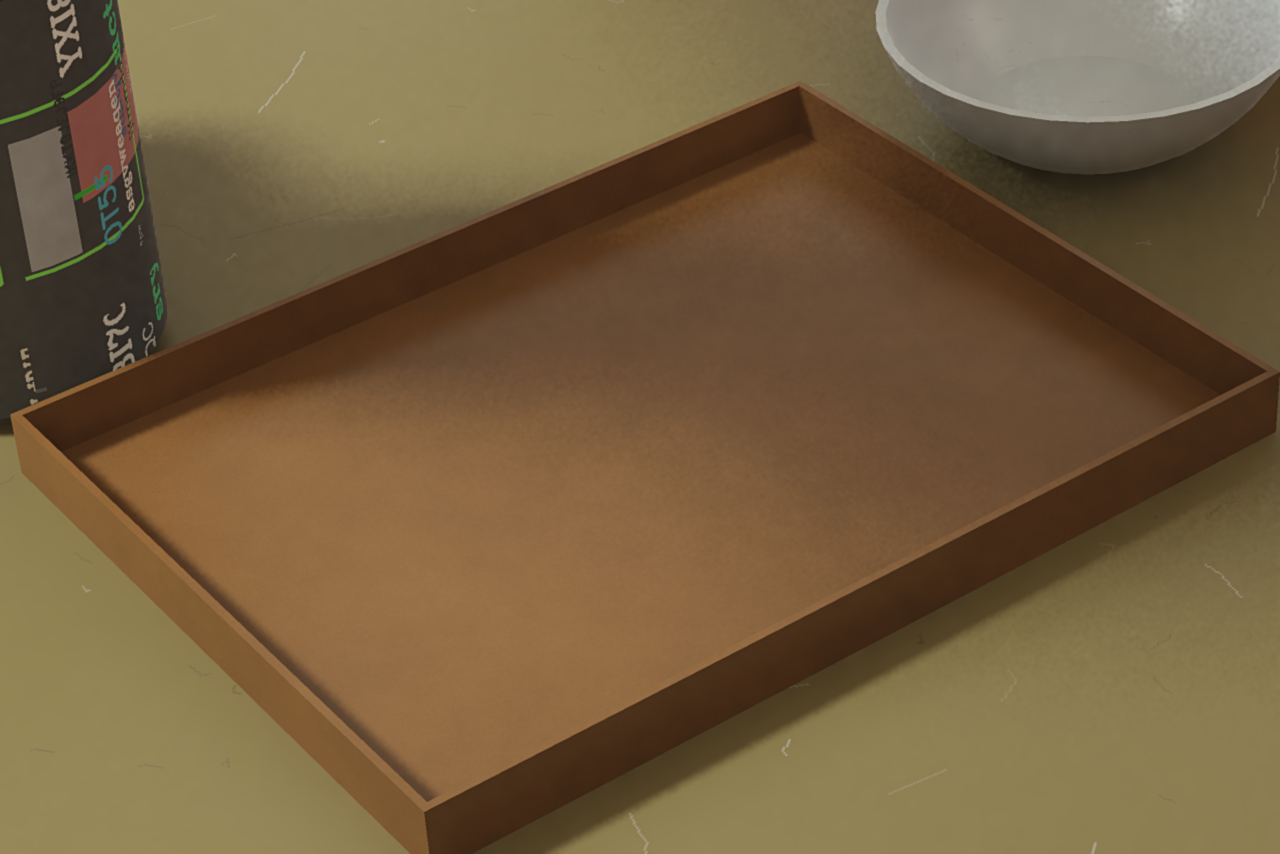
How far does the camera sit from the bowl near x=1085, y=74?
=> 103.3 centimetres
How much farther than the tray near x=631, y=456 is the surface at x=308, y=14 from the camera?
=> 21.3 centimetres
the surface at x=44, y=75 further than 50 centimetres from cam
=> yes
